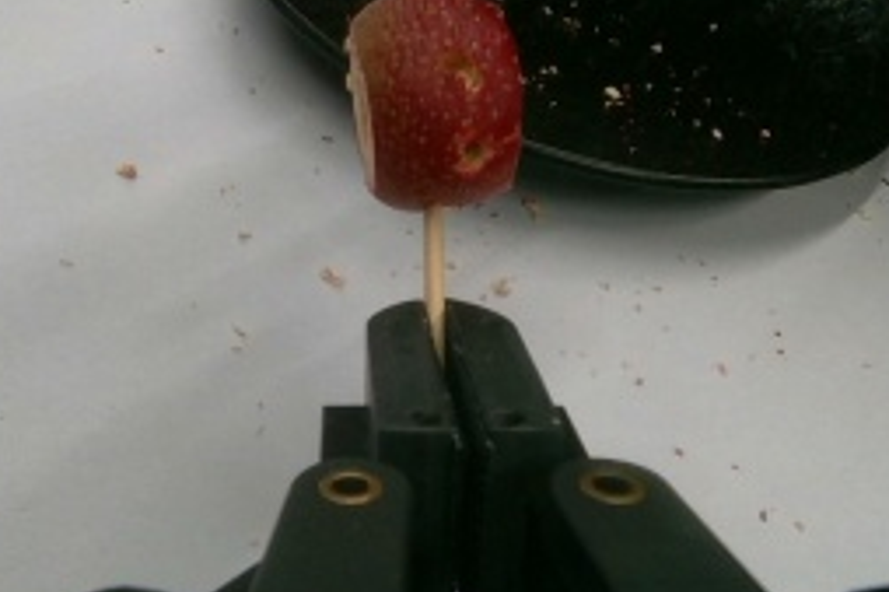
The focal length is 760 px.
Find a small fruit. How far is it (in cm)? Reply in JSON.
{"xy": [432, 50], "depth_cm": 9.2}
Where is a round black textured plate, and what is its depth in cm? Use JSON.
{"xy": [722, 68], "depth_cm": 22.4}
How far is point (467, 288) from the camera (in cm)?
17.1
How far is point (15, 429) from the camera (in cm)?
13.5
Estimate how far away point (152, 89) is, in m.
0.194
